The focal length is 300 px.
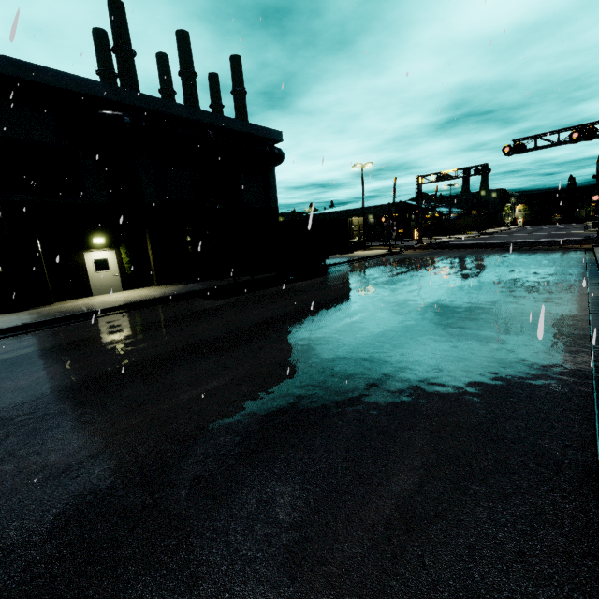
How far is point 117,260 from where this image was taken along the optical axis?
56.4 feet

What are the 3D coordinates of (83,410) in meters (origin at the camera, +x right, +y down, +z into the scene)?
(-3.73, 1.92, 5.18)

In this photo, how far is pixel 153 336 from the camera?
916cm

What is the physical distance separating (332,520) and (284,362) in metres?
3.79

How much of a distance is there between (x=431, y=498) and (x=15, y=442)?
5.72 meters

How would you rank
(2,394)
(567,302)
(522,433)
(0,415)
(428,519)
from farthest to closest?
(567,302) → (2,394) → (0,415) → (522,433) → (428,519)

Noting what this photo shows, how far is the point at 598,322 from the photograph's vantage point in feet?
23.9

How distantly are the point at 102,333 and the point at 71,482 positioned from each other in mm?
7460

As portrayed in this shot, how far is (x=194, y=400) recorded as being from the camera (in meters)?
5.24

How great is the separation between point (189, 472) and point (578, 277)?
54.7ft

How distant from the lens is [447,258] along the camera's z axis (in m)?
23.9

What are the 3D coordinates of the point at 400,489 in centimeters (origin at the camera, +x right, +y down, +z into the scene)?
(105, 199, 314)

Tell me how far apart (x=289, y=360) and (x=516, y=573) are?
15.6 feet

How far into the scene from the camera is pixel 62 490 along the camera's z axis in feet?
11.3

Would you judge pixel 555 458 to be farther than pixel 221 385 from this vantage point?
No

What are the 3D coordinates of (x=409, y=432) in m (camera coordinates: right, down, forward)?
(1.46, 1.78, 3.99)

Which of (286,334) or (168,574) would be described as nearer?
(168,574)

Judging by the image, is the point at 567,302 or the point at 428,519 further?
the point at 567,302

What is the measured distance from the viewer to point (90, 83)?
14.7m

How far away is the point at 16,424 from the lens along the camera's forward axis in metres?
4.91

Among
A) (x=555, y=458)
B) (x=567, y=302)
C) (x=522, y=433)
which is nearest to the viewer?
(x=555, y=458)

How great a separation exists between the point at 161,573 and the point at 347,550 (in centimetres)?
158

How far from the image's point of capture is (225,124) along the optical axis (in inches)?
795
